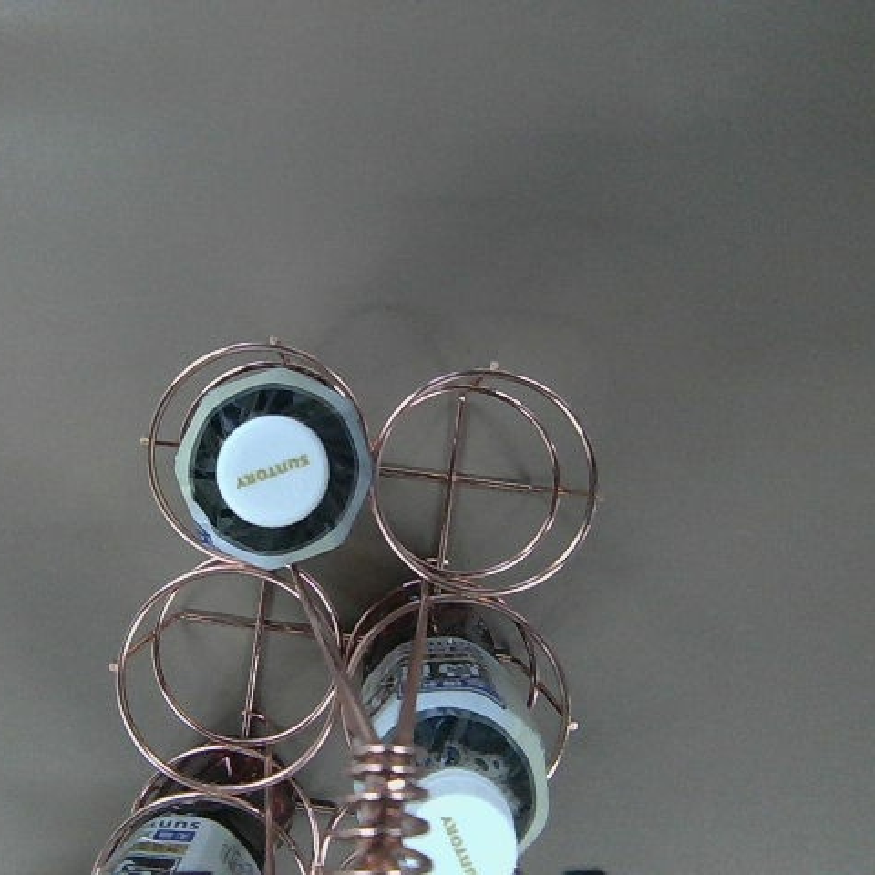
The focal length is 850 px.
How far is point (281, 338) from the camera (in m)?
0.443
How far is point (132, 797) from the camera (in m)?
0.439
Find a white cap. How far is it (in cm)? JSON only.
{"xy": [274, 460], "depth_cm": 24.7}
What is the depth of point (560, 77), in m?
0.441
